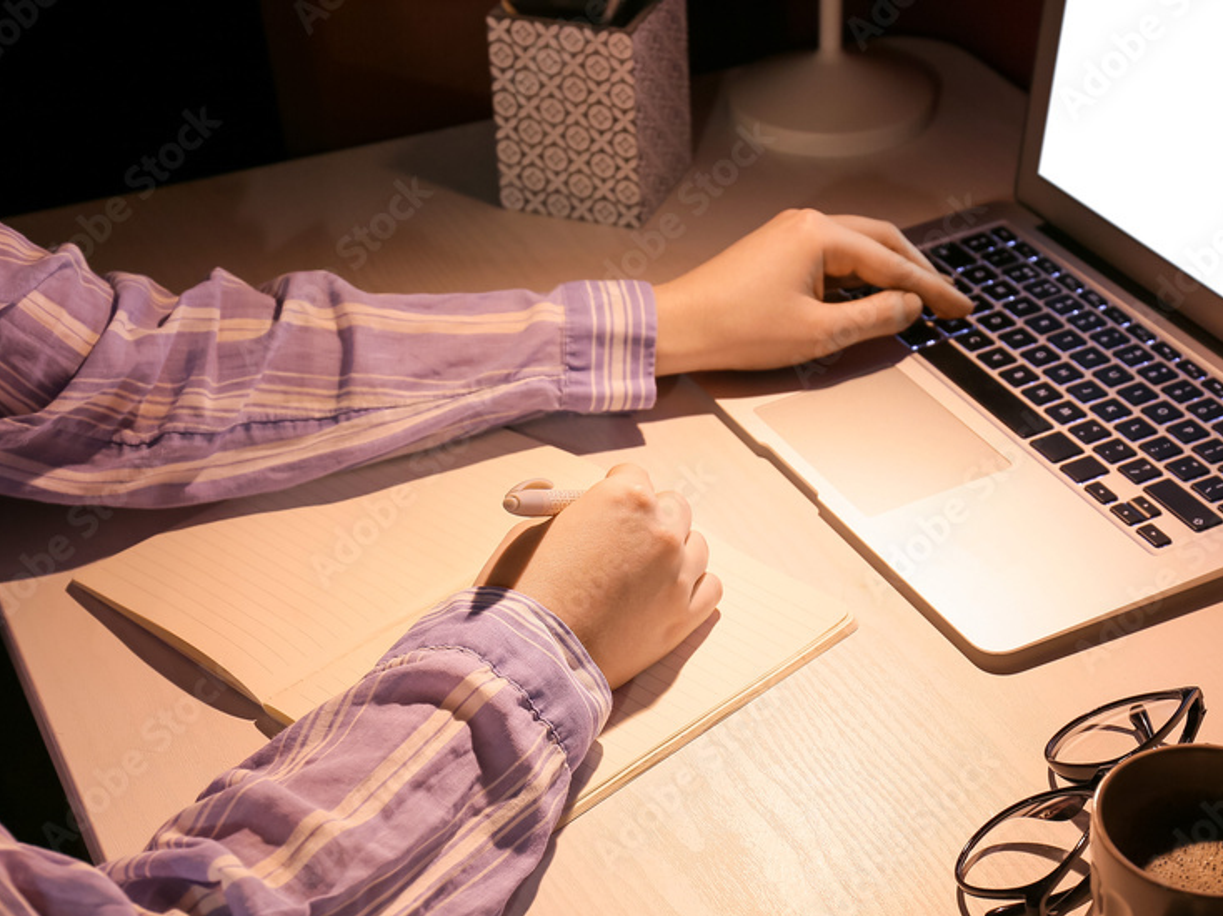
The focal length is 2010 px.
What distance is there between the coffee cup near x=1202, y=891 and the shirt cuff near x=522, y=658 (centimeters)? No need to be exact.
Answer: 24
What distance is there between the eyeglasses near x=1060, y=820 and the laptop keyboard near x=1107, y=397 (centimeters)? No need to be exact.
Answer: 22
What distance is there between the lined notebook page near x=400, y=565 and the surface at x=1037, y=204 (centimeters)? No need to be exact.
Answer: 38
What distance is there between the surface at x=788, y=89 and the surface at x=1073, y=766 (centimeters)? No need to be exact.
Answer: 54
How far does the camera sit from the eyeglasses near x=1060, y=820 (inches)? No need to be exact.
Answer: 27
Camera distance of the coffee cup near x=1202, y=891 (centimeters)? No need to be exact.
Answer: 58
